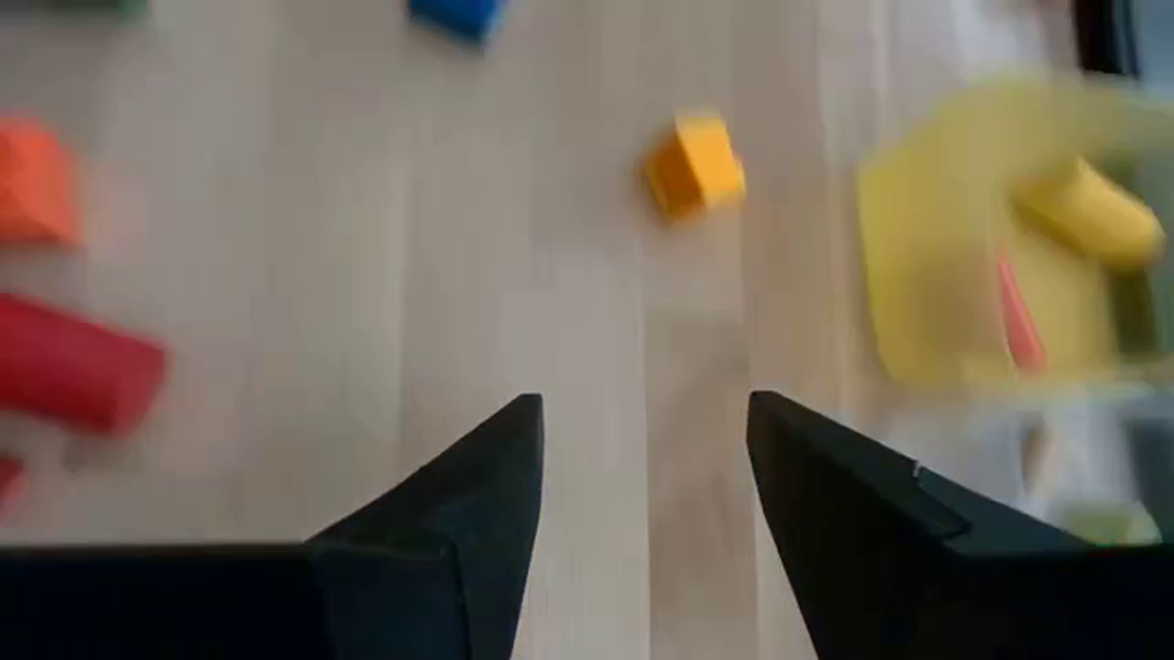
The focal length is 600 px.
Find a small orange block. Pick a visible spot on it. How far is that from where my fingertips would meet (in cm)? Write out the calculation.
Where the fingertips would meet: at (643, 430), depth ≈ 10.9 cm
Small orange block: at (39, 195), depth ≈ 16.6 cm
Ahead = object depth - fingertip depth = 16.6 - 10.9 = 5.7 cm
Right of the fingertips ≈ -16.4 cm
Down from the fingertips ≈ -5.6 cm
Straight-line distance = √(ahead² + right² + down²) = √(5.7² + (-16.4)² + (-5.6)²) = 18.2 cm
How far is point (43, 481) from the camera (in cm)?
17.0
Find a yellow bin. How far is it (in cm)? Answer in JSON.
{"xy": [1017, 125], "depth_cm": 27.8}
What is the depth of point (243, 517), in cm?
18.5
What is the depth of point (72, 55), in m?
0.186
